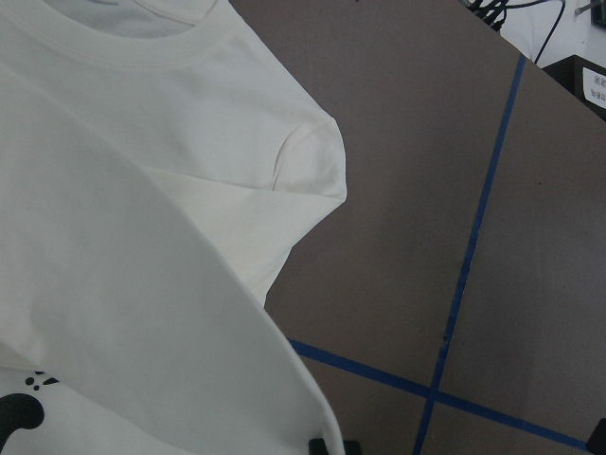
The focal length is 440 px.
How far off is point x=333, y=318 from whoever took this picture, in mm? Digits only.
378
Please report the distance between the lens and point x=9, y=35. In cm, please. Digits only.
29.0
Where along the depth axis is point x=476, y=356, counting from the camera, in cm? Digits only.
44.6
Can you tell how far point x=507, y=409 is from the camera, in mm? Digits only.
458
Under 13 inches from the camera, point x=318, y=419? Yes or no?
yes
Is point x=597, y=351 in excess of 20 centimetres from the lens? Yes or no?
yes
